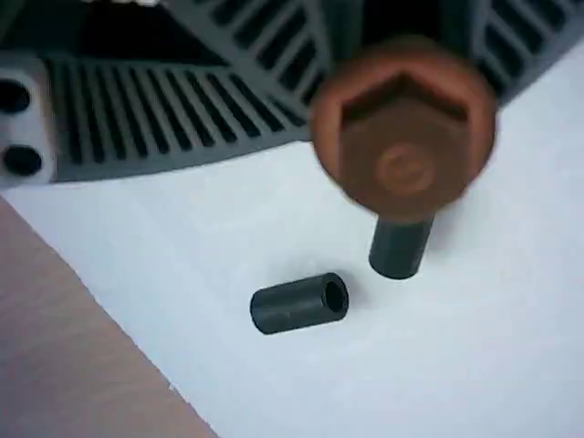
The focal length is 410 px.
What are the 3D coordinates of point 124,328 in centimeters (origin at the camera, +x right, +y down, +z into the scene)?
(-8.2, 6.0, 21.7)

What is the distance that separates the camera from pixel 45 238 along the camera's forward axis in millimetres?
227

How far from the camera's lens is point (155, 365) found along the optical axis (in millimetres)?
216

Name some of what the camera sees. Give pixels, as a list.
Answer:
- copper bolt (404, 151)

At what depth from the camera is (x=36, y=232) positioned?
22.8 centimetres

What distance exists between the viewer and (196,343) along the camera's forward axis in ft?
0.74

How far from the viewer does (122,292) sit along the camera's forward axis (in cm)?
22.5

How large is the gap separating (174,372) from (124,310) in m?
0.04

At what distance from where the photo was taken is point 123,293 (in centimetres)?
22.5

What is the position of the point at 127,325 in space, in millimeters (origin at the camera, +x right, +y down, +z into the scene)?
(-81, 58, 218)

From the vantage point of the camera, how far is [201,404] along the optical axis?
0.21 metres

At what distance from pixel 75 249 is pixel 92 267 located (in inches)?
0.56

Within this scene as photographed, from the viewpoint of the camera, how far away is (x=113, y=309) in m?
0.22

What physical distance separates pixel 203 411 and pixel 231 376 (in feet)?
0.07
